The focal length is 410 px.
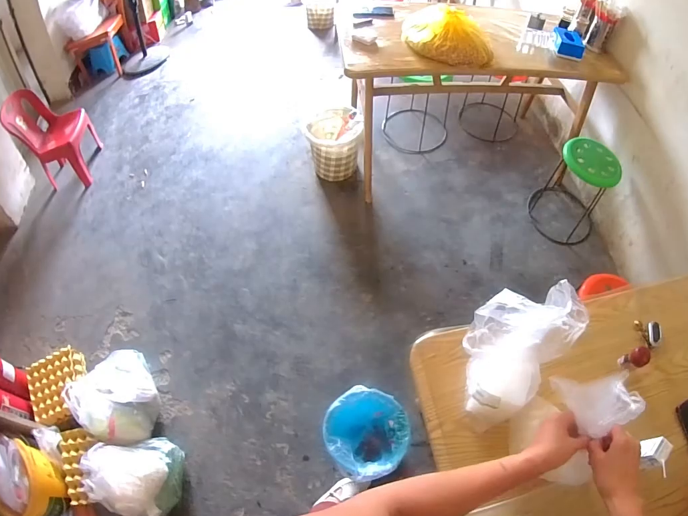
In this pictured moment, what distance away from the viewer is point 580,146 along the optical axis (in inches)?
57.70

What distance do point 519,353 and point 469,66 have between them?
3.429 feet

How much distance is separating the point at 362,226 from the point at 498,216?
24.65 inches

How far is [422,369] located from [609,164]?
50.48 inches

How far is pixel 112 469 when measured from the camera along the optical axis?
3.410 feet

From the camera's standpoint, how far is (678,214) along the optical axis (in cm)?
115.2

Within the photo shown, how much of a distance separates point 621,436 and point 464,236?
1.373 m

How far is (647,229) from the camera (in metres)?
1.375

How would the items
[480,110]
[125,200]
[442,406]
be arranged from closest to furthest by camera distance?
[442,406], [125,200], [480,110]

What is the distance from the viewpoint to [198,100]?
2237 millimetres

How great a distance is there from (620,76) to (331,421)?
174.4 cm

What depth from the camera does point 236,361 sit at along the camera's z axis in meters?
1.511

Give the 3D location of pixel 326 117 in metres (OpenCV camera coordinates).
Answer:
(-0.097, -0.630, 1.792)

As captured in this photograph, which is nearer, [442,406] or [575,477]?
[575,477]

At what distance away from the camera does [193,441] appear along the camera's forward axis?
4.487 ft

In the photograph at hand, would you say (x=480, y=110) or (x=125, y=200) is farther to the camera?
(x=480, y=110)

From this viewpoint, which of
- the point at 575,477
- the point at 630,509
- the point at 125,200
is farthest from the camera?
the point at 125,200

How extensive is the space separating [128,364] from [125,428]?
0.266 m

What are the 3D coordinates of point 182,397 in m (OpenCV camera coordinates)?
(-0.653, 0.519, 1.451)

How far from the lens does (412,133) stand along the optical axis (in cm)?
204.0

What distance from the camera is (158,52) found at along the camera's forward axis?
2395 mm

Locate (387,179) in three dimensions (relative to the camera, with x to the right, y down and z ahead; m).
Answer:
(0.204, -0.379, 1.969)

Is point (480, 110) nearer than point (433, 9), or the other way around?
point (433, 9)
